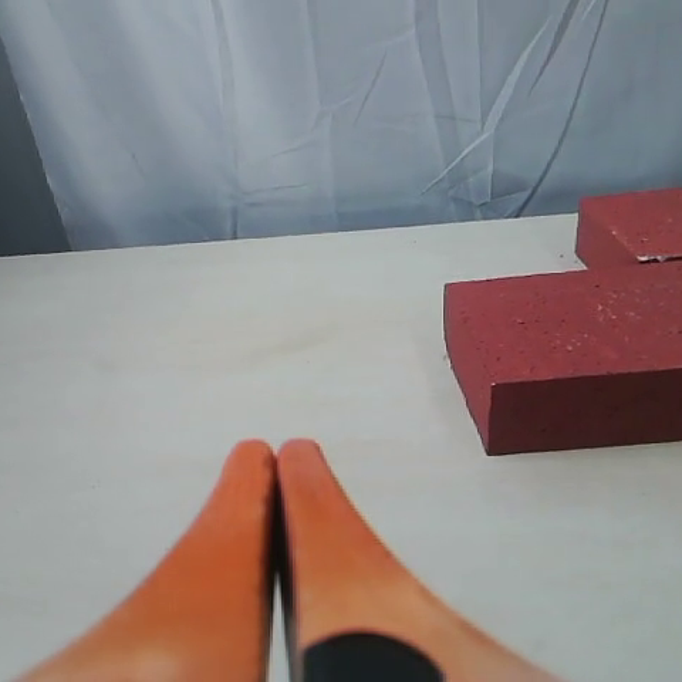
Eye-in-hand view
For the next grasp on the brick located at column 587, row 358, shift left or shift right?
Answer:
Right.
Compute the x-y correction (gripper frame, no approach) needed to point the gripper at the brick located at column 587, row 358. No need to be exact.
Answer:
17 cm right, 9 cm down.
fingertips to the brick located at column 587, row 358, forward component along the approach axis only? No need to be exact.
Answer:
24 cm.
